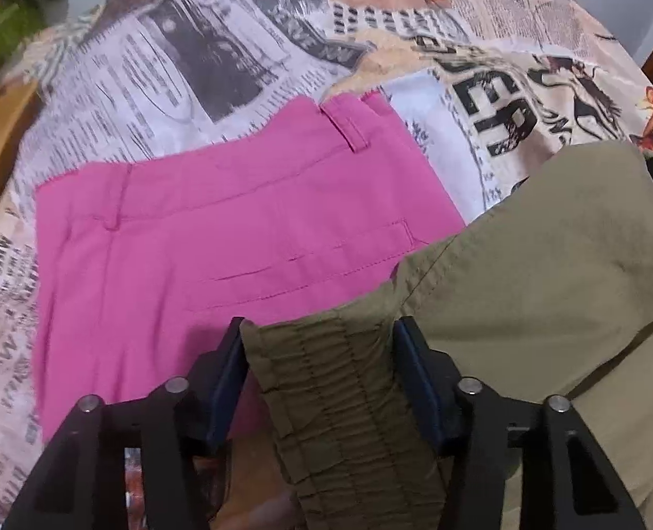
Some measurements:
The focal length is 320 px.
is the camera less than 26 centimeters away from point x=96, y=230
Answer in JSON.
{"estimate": true}
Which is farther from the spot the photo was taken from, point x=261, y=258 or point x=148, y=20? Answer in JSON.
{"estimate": "point x=148, y=20"}
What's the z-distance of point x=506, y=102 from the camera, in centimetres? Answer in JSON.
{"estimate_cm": 15.2}
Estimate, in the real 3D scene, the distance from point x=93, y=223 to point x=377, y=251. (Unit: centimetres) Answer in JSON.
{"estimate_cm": 16.2}
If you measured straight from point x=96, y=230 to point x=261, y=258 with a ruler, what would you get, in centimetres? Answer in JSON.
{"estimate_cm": 10.3}
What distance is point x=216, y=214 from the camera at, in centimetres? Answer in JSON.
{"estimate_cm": 16.6}
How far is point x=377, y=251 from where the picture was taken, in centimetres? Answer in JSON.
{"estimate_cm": 14.3}
